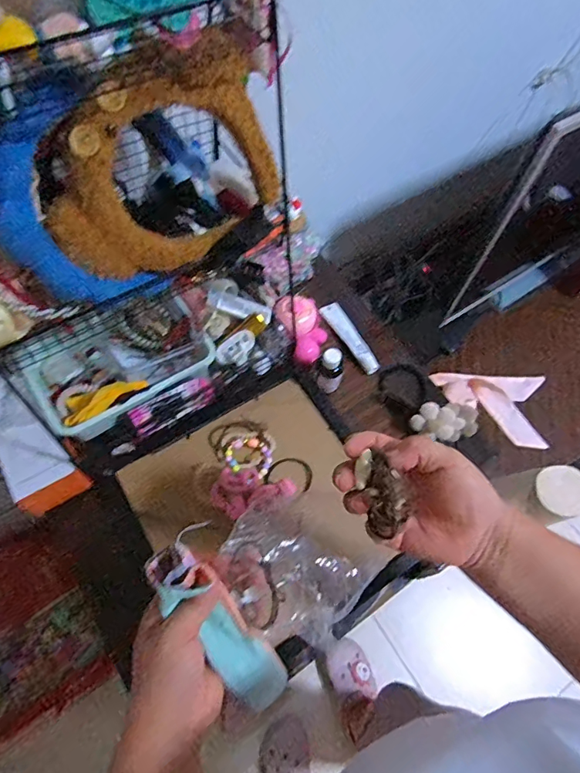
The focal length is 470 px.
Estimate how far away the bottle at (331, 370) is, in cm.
56.5
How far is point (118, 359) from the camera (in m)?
0.513
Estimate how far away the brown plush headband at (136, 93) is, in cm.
36.7
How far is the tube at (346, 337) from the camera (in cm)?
63.8
